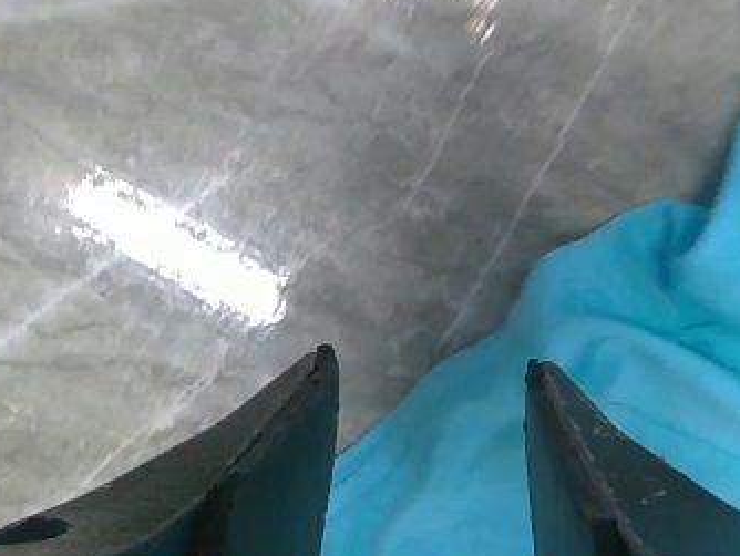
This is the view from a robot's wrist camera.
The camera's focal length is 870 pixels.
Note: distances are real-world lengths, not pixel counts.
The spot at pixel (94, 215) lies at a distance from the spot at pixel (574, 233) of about 4.1 inches.
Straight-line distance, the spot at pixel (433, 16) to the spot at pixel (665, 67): 2.0 inches.
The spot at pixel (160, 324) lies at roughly 7.9 inches from the camera.
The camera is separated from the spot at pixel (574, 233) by 7.5 inches.
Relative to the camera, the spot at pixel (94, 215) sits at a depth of 7.6 inches.
